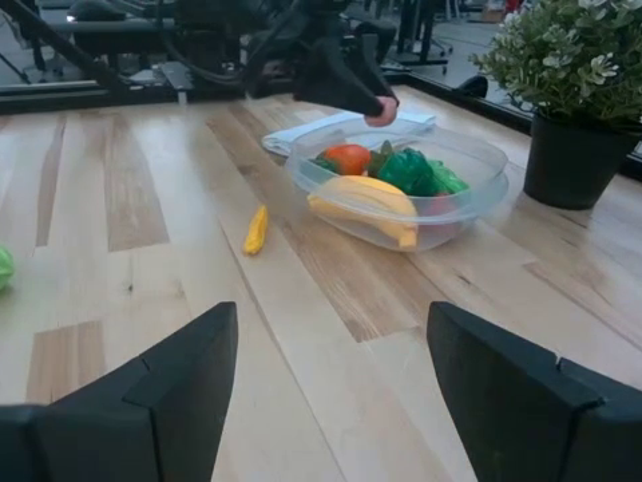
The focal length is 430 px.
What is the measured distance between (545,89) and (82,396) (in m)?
0.397

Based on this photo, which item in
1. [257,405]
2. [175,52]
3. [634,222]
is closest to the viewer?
[257,405]

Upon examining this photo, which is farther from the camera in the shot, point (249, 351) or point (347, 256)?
point (347, 256)

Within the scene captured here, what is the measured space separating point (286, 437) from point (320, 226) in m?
0.193

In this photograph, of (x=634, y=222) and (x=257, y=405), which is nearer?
(x=257, y=405)

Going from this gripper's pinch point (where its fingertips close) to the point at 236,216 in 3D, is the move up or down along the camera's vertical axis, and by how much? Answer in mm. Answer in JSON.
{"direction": "up", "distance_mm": 41}

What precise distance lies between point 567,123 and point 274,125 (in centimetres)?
34.0

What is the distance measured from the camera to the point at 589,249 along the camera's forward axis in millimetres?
365

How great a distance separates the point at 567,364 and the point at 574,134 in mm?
366

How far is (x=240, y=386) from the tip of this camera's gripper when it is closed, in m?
0.136

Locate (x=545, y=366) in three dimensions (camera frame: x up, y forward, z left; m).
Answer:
(-0.020, 0.073, -0.036)

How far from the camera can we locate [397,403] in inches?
8.80

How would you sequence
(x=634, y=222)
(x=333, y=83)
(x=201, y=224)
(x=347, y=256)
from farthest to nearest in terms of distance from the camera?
(x=634, y=222) > (x=333, y=83) > (x=201, y=224) > (x=347, y=256)

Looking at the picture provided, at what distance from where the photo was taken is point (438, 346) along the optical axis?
10.2 centimetres

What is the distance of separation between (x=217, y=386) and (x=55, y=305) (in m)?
0.232

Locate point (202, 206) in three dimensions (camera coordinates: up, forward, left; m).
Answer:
(0.030, 0.382, 0.106)

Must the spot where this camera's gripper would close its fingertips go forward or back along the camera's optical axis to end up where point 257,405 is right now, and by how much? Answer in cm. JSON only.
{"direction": "forward", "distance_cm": 10.6}

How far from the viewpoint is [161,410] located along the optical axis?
0.058 metres

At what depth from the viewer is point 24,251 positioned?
307 mm

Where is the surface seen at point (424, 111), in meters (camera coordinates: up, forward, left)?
(0.198, 0.681, -0.157)

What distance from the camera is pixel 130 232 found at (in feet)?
1.108

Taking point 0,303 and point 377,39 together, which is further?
point 377,39

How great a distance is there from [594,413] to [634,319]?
293mm

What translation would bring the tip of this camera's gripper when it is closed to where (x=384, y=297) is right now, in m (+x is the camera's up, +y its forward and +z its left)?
(-0.018, 0.184, -0.038)

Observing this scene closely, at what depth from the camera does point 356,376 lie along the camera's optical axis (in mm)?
236

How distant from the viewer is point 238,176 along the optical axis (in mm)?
439

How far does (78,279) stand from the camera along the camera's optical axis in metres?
0.285
